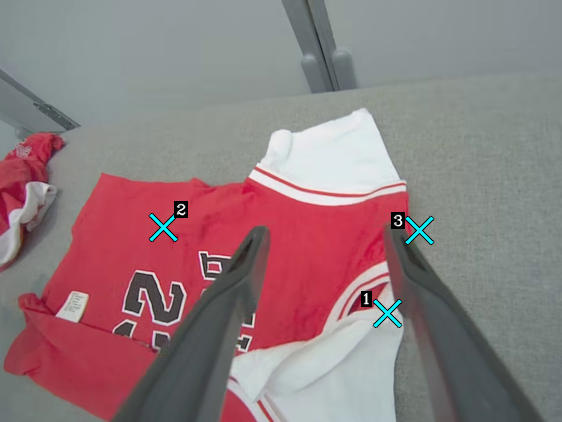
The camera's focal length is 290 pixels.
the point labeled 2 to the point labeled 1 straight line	249 millimeters
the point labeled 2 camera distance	333 millimeters
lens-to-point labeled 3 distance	233 millimeters
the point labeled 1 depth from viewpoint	206 millimeters
